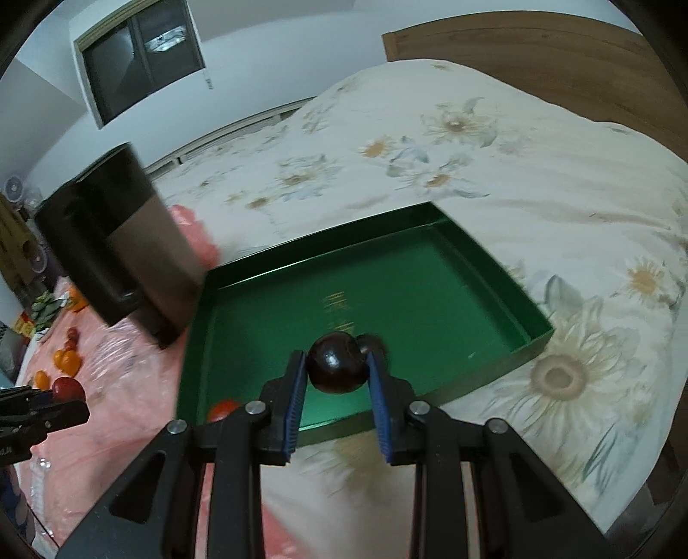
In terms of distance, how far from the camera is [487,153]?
392 millimetres

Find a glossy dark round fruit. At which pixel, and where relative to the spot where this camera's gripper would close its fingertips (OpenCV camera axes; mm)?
[337, 363], offset (-1, -5, -21)

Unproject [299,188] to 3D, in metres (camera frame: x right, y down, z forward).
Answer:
(-0.073, -0.192, 0.479)

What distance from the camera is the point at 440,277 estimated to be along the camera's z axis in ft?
0.836

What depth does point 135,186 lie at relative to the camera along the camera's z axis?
0.207 m

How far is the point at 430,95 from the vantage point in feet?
1.674

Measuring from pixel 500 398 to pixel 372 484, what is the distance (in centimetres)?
10.8

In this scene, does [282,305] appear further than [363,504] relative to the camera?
Yes

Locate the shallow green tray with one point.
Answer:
(528,340)

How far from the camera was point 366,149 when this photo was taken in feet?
1.747

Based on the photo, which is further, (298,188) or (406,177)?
(298,188)

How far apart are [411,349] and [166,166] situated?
7.008 feet

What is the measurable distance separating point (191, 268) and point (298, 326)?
6.82 inches

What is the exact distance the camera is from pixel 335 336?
0.385 ft

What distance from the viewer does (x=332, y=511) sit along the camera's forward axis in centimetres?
12.4

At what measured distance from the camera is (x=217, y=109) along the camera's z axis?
142.5 cm

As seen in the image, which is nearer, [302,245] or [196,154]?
[302,245]

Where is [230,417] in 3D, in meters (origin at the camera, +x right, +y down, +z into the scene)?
(-0.033, 0.041, 0.072)

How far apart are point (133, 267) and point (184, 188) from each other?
2.373 feet
